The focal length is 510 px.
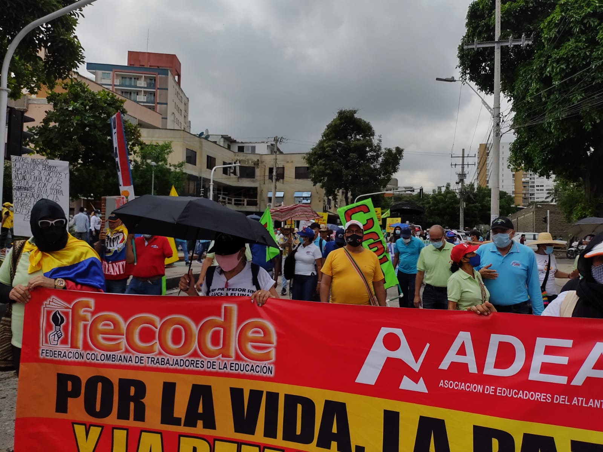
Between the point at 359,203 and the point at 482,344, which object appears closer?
the point at 482,344

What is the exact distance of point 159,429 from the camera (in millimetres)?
3195

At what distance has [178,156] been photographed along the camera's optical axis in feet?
159

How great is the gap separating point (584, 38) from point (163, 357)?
2188 centimetres

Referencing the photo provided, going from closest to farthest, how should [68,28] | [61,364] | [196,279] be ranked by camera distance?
1. [61,364]
2. [68,28]
3. [196,279]

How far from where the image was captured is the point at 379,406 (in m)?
3.02

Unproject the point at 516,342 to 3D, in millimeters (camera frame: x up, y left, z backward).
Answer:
(-675, -1251, -2945)

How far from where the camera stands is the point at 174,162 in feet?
158

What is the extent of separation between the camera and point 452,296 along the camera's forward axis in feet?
16.4

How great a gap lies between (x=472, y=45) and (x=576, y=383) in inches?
897

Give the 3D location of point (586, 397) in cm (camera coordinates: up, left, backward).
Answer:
(-93, -154, -274)

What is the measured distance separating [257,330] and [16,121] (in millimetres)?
6615

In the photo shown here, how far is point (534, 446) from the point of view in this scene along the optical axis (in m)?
2.74

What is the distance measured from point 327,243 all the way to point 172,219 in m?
7.16

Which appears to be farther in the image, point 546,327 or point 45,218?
point 45,218

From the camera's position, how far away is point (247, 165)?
60.4 meters

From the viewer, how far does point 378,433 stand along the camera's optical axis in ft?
9.75

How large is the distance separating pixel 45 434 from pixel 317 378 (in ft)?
6.02

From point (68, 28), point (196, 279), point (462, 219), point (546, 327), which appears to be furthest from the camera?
point (462, 219)

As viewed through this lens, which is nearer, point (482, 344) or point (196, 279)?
point (482, 344)

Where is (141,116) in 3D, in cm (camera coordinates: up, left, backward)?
(1240, 1806, -5725)

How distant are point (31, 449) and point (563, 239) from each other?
4505 centimetres

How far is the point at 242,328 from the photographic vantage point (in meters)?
3.40
